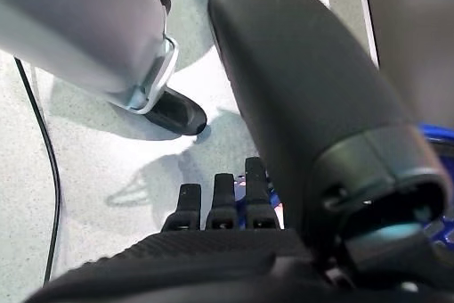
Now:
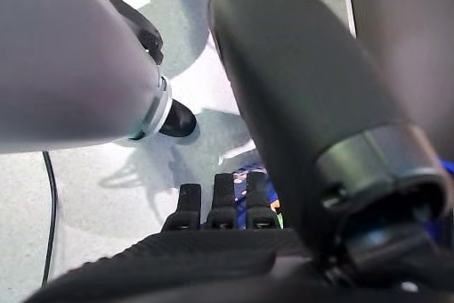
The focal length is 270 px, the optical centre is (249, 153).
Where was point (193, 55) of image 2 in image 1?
[205, 51]
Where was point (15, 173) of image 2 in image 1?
[18, 171]
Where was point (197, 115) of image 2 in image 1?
[208, 113]
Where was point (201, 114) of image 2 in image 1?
[213, 113]
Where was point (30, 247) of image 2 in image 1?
[31, 250]
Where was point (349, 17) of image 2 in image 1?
[364, 14]
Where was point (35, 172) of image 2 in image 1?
[38, 170]
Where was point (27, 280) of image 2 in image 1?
[26, 286]
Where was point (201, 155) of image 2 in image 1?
[212, 155]
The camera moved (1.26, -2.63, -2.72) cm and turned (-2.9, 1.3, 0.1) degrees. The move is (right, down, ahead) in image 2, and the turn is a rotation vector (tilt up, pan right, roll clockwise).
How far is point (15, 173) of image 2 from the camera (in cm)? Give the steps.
Match in image 1: (18, 171)
Lens distortion: small
With the camera's turn undone = (18, 171) rotated by (2.9, -1.3, -0.1) degrees = (8, 158)
Disparity in y = 158 - 173 = -15 px
Pixels from centre = 158 - 153 = 5 px
Depth = (focal length · move down - pixels from centre · move ahead) / disparity = (270 · (-2.63) - 5 · (-2.72)) / (-15) = (-710.1 - (-13.6)) / (-15) = -696.5 / (-15) = 46.4 cm
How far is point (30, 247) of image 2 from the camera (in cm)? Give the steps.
Match in image 1: (31, 250)
Lens distortion: small
With the camera's turn undone = (31, 250) rotated by (2.9, -1.3, -0.1) degrees = (25, 237)
Disparity in y = 237 - 247 = -10 px
Pixels from centre = 237 - 153 = 84 px
Depth = (focal length · move down - pixels from centre · move ahead) / disparity = (270 · (-2.63) - 84 · (-2.72)) / (-10) = (-710.1 - (-228.48)) / (-10) = -481.62 / (-10) = 48.2 cm
